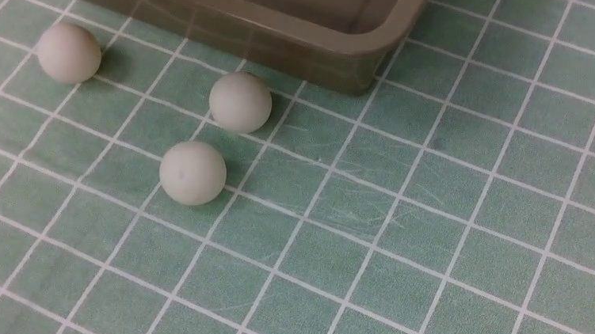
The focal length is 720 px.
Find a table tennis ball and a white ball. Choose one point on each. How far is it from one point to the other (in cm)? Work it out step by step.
Table tennis ball: at (241, 94), depth ≈ 45.2 cm
White ball: at (192, 169), depth ≈ 42.8 cm
Offset in the image plane ≈ 5.5 cm
Depth offset = 45.2 - 42.8 = 2.4 cm
Total distance = √(offset in the image plane² + depth offset²) = √(5.5² + 2.4²) = 6.0 cm
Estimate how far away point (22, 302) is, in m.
0.431
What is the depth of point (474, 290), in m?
0.423
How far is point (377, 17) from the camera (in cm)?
52.0
